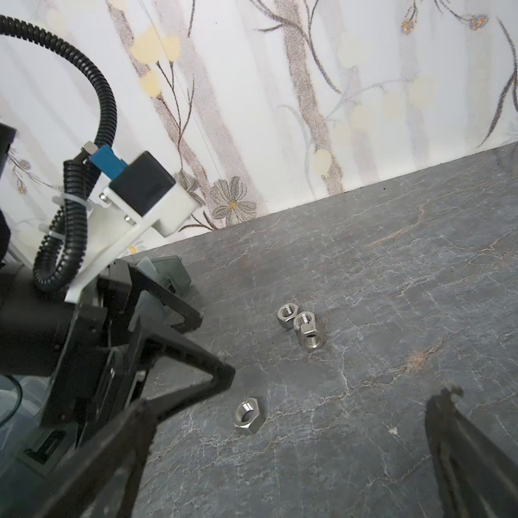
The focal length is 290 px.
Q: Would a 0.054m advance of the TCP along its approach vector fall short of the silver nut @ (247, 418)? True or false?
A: true
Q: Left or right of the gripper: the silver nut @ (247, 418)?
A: left
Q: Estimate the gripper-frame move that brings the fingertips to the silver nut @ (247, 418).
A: left: 0.032m, then down: 0.150m, then forward: 0.107m
